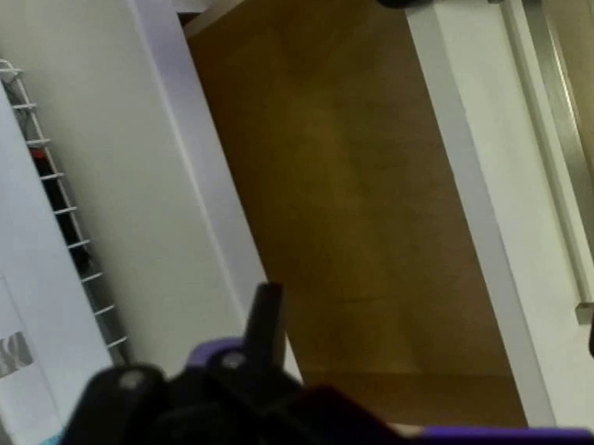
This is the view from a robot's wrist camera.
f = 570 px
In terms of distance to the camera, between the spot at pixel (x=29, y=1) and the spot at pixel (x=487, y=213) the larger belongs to the spot at pixel (x=29, y=1).
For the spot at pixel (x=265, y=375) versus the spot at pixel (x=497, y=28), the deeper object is the spot at pixel (x=497, y=28).
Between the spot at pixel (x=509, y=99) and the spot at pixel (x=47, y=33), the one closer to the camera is the spot at pixel (x=509, y=99).
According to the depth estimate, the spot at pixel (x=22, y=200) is 546 millimetres from the camera.
